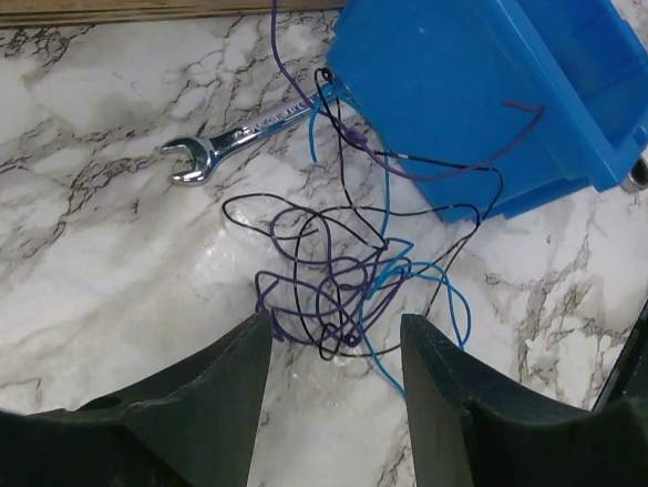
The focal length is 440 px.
(1) Approach-axis distance from fingertips to the blue bin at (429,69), please.
Solution: Approximately 129 millimetres.
(2) How far must the arm move sideways so the gripper is aligned with the blue bin?
Solution: 41 millimetres right.
(3) How far do the fingertips need to slide left or right to match up with the wrench?
Solution: 69 millimetres left.
(4) if the hand moves 50 millimetres straight ahead, does it still fall short of the wrench
Solution: Yes.
